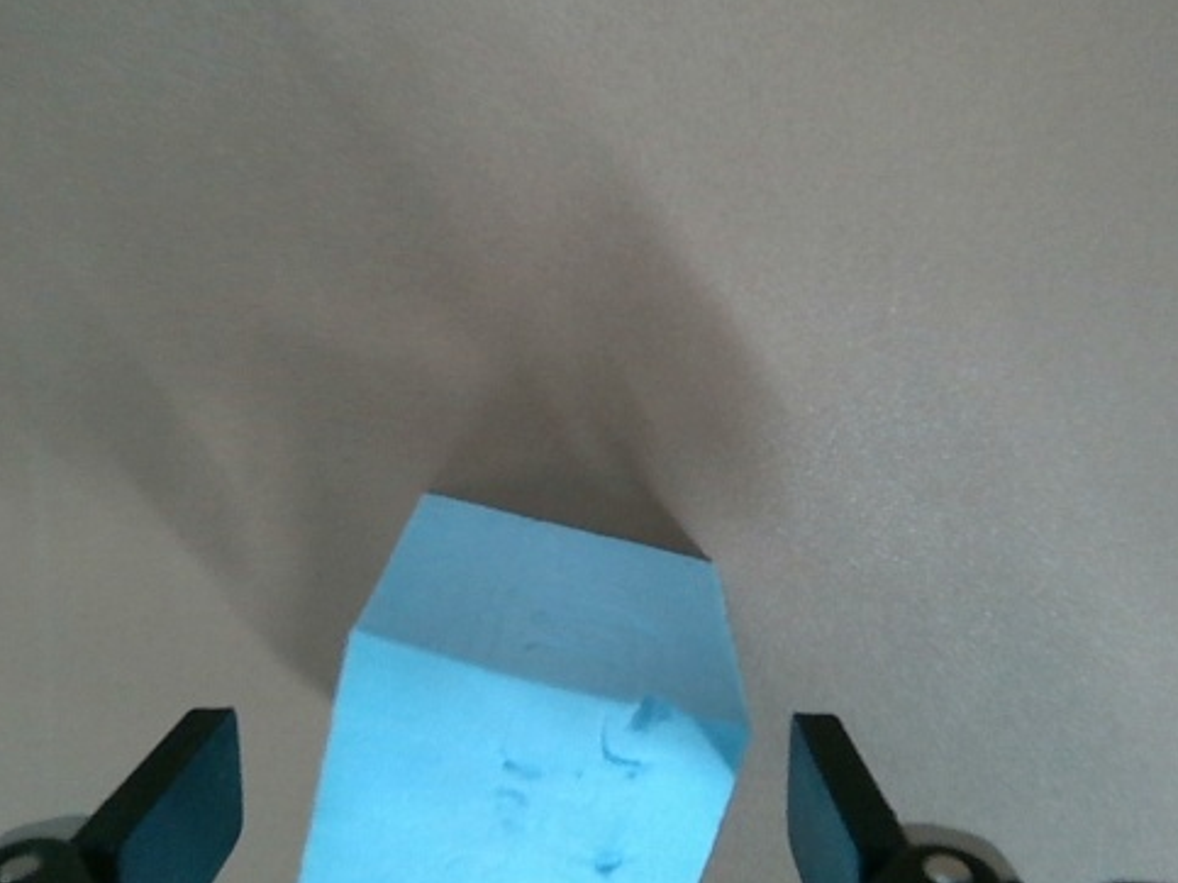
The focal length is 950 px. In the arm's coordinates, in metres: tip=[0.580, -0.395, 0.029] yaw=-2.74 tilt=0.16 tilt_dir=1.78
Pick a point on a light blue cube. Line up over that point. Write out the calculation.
Light blue cube: pixel (520, 767)
Spot straight below the gripper: (514, 767)
Gap right in the image ≈ 0.003 m
Gap up in the image ≈ 0.016 m
Image right, in the arm's axes = (cos(yaw), sin(yaw)) = (cos(-2.74), sin(-2.74)) = (-0.920, -0.391)
Image up, in the arm's axes = (-sin(yaw), cos(yaw)) = (0.391, -0.920)
Move = gap right * image right + gap up * image up = 0.003 * (-0.920, -0.391) + 0.016 * (0.391, -0.920) = (0.003, -0.016) m
Target = tip + move = (0.580, -0.395) + (0.003, -0.016) = (0.583, -0.411) m
Length of the move = sqrt(0.003^2 + (-0.016)^2) = 0.016 m
Lined up already (within 0.02 m)? 0.016 < 0.02, so yes
